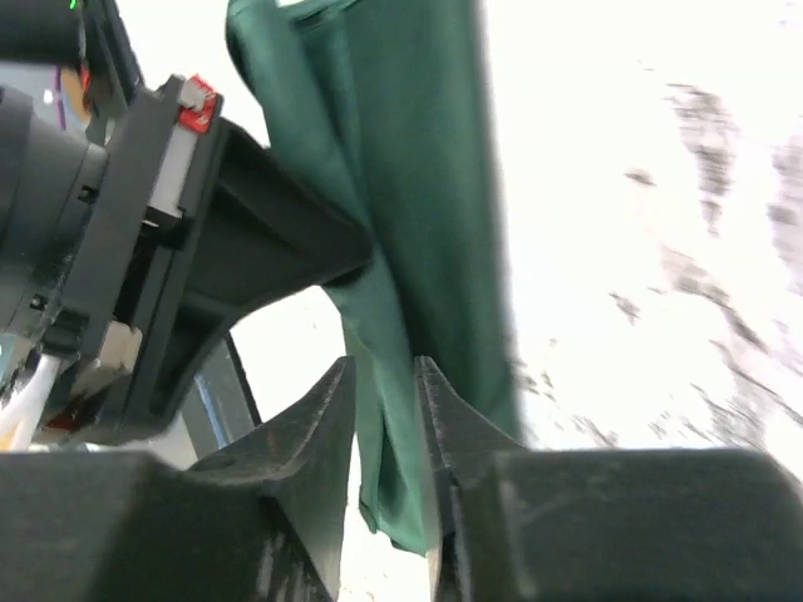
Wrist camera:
how much to nudge the hand left or right for the cloth at pixel (366, 87)
Answer in a sentence.
=> The lateral offset of the cloth at pixel (366, 87) from the gripper fingertips is 0.3 inches to the left.
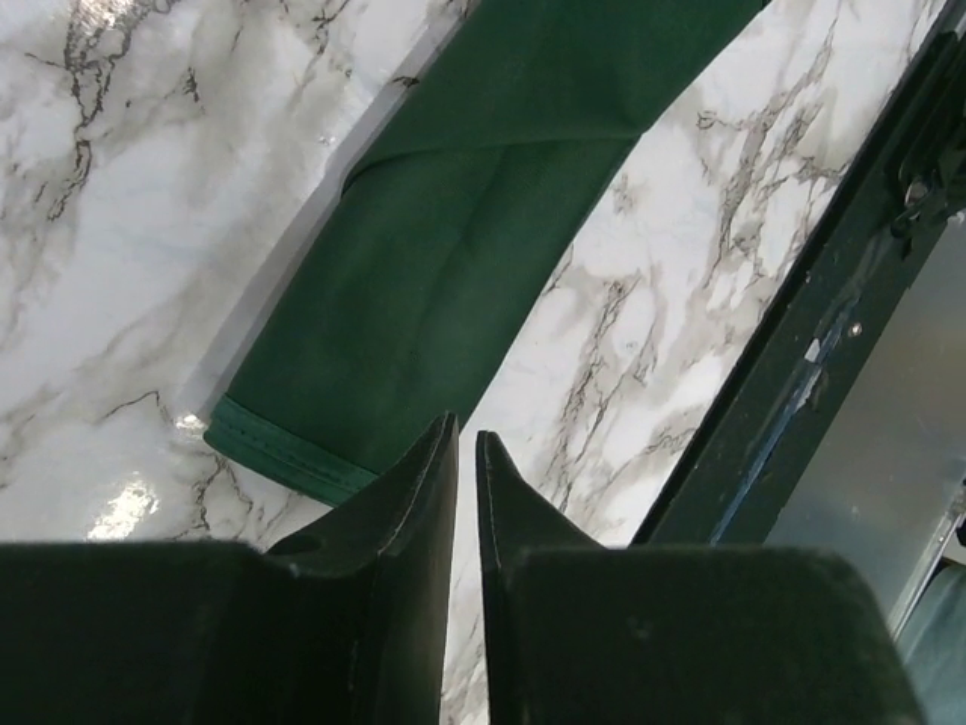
how much to nudge the hand left or right for the green hem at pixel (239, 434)
Answer in a sentence.
=> The lateral offset of the green hem from the gripper fingertips is 2.5 inches to the left.
